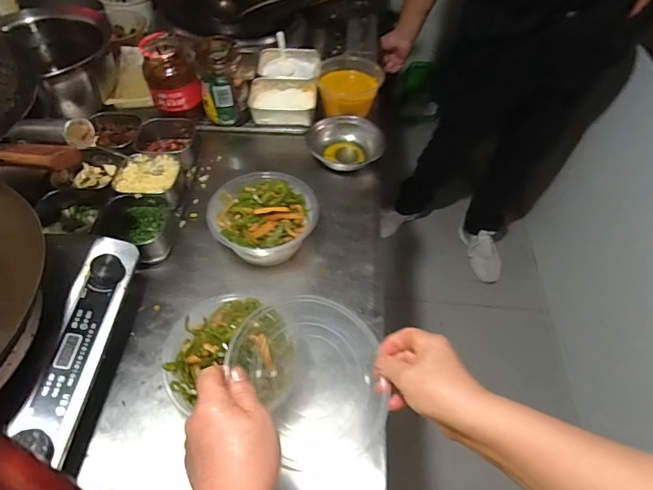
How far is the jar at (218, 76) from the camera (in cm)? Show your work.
Endpoints: (215, 36), (231, 126)
Physical size: about 17.7 cm
Size in the image = sqrt((231 - 215)^2 + (126 - 36)^2) = 91 px
Focal length: about 430 px
Distance from the camera = focal length * physical size / size in the image = 430 * 17.7 / 91 = 83.6 cm
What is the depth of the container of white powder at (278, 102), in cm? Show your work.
Endpoints: (247, 102), (317, 102)
Physical size: about 14.2 cm
Size in the image = 317 - 247 = 70 px
Distance from the camera = focal length * physical size / size in the image = 430 * 14.2 / 70 = 87.2 cm
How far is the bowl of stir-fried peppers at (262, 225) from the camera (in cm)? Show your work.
Endpoints: (206, 218), (318, 218)
Physical size: about 17.6 cm
Size in the image = 318 - 206 = 112 px
Distance from the camera = focal length * physical size / size in the image = 430 * 17.6 / 112 = 67.6 cm
